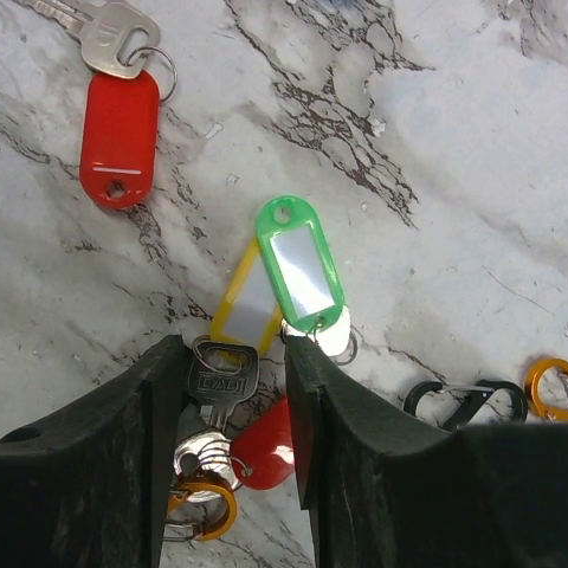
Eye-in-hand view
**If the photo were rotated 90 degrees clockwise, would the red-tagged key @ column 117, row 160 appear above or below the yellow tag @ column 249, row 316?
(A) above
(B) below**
(A) above

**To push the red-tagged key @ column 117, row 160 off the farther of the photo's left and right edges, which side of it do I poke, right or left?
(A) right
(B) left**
(B) left

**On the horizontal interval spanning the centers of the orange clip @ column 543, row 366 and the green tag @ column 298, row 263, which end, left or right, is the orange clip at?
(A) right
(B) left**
(A) right

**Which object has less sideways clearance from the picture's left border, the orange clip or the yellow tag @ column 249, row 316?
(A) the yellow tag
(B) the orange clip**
(A) the yellow tag

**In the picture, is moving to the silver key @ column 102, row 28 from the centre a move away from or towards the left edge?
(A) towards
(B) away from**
(A) towards

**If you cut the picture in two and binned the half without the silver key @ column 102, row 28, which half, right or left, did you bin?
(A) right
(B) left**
(A) right

